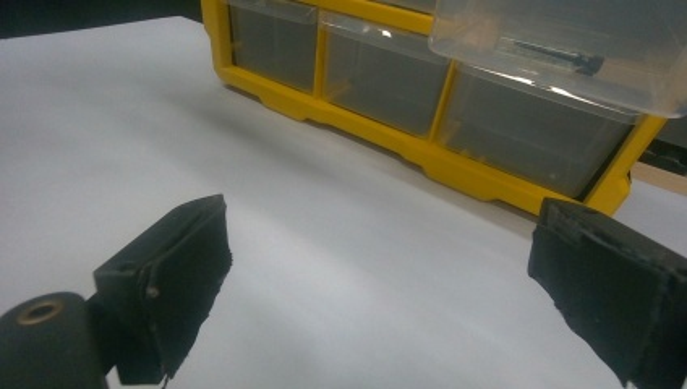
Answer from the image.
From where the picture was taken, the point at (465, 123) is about 11 in away.
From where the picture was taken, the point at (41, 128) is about 12 in away.
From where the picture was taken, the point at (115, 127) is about 12 in away.
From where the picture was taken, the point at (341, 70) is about 12 in away.
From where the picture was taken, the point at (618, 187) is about 9 in away.
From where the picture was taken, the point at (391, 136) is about 12 in away.
